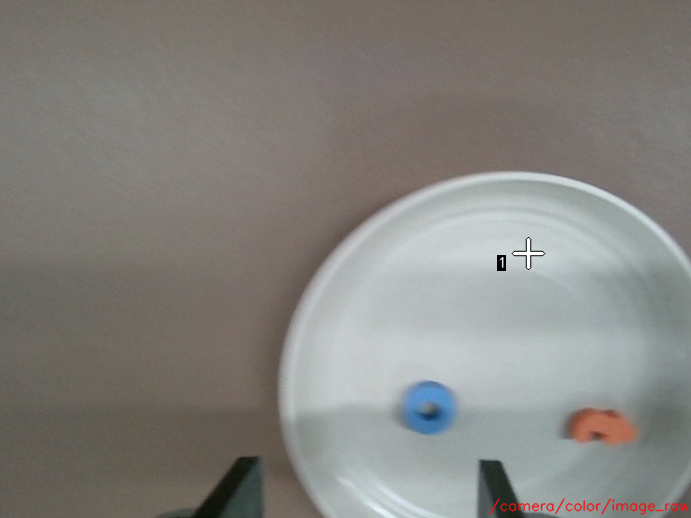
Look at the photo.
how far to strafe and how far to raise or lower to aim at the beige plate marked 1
6.8 centimeters right / 7.5 centimeters up.
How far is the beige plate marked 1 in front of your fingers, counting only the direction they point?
About 7.0 centimeters.
